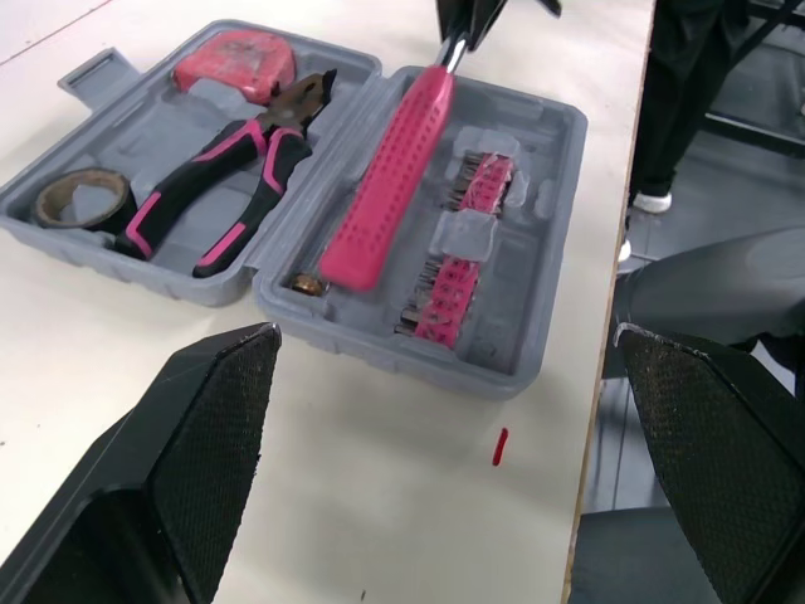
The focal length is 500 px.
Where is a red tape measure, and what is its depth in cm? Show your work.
Location: (237, 61)
Endpoints: (188, 55), (296, 74)
Apparent size = sqrt((296 - 188)^2 + (74 - 55)^2) = 110 px
Actual size: about 6.4 cm
Distance = focal length * actual size / apparent size = 500 * 6.4 / 110 = 29.1 cm
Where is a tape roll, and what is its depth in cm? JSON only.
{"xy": [79, 200], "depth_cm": 22.9}
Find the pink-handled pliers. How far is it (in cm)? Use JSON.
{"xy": [216, 167], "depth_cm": 24.6}
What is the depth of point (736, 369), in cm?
7.3
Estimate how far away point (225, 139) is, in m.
0.26
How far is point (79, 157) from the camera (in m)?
0.24
